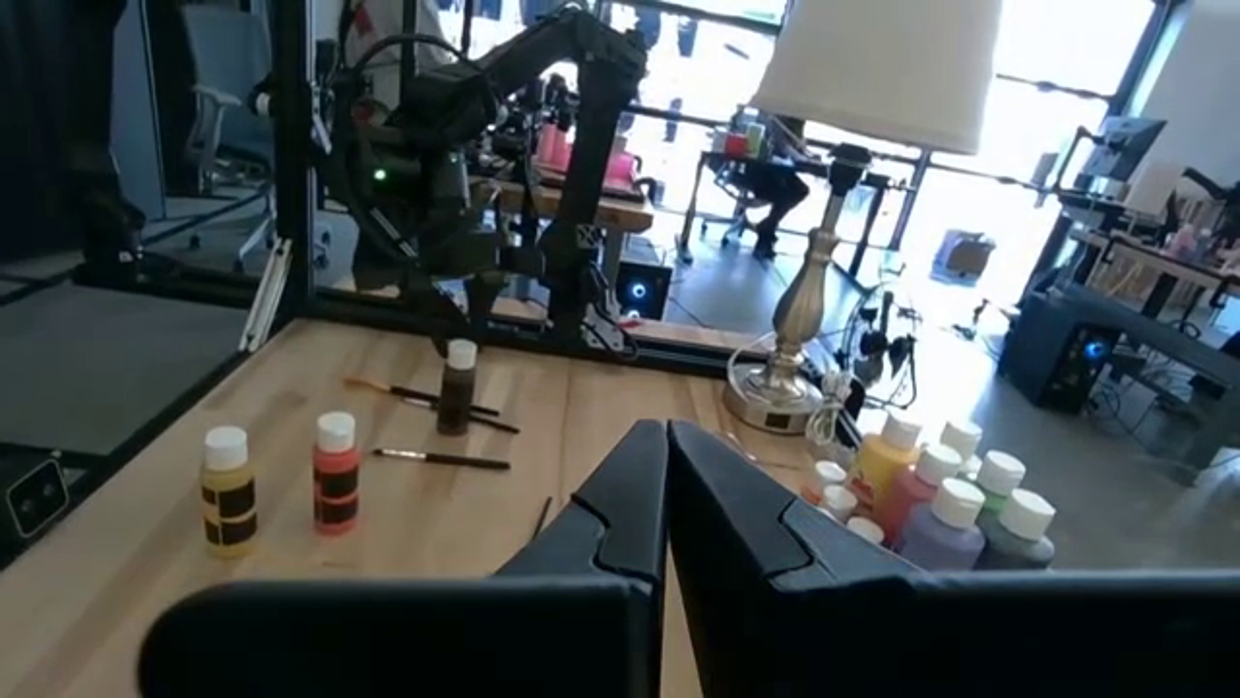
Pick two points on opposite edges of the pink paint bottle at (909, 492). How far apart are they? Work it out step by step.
True size: about 7.8 cm
Endpoints: (880, 524), (952, 448)
Size in the image = sqrt((952 - 880)^2 + (524 - 448)^2) = 105 px
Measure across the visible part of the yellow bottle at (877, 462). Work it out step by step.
True size: about 7.5 cm
Endpoints: (851, 490), (915, 423)
Size in the image = sqrt((915 - 851)^2 + (490 - 423)^2) = 93 px
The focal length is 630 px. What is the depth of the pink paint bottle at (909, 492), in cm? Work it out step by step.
Depth = focal length * true size / size in the image = 630 * 7.8 / 105 = 46.8 cm
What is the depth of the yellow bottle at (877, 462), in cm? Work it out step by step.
Depth = focal length * true size / size in the image = 630 * 7.5 / 93 = 50.8 cm
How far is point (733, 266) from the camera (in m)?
4.322
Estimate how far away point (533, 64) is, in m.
0.649
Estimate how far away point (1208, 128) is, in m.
3.492
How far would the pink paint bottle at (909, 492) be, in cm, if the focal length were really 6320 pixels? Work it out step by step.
Depth = focal length * true size / size in the image = 6320 * 7.8 / 105 = 469.5 cm
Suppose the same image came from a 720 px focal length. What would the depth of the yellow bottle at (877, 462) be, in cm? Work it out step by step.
Depth = focal length * true size / size in the image = 720 * 7.5 / 93 = 58.1 cm
